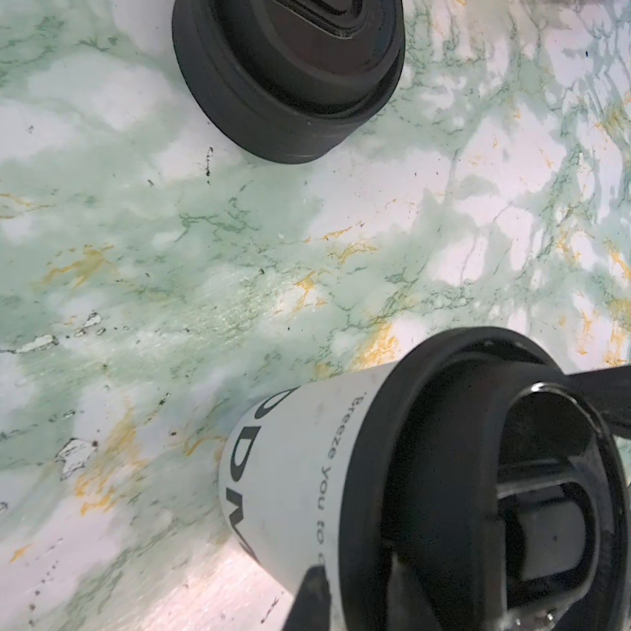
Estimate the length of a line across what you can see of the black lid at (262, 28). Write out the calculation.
Real span ≈ 9.0 cm
Edge pixels: (172, 28), (403, 28)
Span in pixels = 403 - 172 = 231 px
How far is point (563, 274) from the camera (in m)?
0.354
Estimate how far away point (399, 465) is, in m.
0.104
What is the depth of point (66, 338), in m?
0.165
